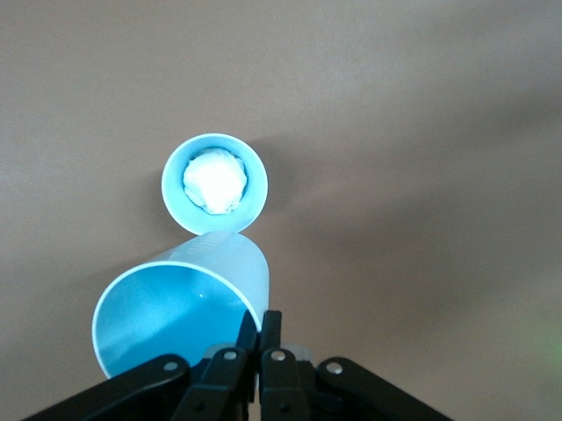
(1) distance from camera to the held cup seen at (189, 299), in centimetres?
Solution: 20.3
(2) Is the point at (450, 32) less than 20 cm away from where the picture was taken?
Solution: no
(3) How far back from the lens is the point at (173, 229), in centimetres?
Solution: 32.7
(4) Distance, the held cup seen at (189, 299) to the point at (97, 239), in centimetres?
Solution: 16.4
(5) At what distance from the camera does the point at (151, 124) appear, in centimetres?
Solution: 30.8
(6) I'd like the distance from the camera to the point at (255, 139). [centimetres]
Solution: 32.8
